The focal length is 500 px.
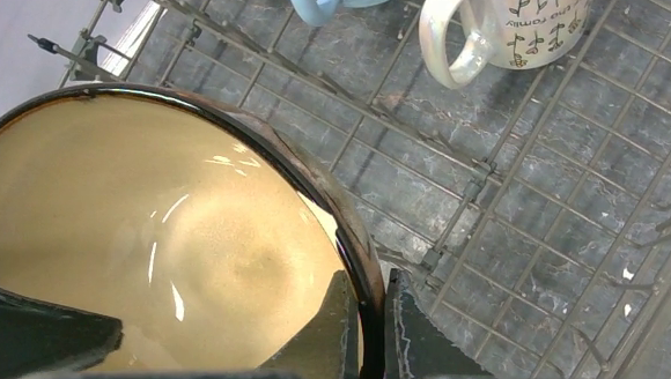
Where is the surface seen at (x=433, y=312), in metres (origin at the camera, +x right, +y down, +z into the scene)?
(0.079, 0.099, 0.389)

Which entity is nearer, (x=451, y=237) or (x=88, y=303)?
(x=88, y=303)

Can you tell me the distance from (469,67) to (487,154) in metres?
0.083

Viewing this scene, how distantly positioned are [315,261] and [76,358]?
0.242 ft

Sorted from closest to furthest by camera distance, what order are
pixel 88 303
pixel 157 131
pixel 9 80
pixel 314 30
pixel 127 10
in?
pixel 157 131 → pixel 88 303 → pixel 314 30 → pixel 127 10 → pixel 9 80

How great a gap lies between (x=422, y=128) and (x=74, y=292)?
0.304 m

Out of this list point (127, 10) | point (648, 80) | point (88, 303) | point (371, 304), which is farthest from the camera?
point (127, 10)

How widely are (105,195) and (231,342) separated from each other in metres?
0.067

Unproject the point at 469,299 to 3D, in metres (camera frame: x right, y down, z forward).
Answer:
(0.105, 0.087, 0.380)

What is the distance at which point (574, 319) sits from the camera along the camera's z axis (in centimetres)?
34.7

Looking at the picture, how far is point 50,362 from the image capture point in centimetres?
13.7

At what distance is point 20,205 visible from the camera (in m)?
0.158

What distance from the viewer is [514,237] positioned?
0.374 metres

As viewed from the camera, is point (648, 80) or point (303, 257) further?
point (648, 80)

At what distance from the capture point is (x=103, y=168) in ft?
0.535

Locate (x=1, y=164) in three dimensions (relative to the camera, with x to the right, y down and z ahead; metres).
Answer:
(-0.092, -0.007, 0.147)

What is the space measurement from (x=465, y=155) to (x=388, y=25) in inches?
5.41

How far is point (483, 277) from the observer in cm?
37.8

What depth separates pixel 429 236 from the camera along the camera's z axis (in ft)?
1.317

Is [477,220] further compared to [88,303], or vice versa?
[477,220]

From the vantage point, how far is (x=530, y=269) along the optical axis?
363mm

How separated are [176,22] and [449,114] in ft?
1.009

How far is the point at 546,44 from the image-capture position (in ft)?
1.043
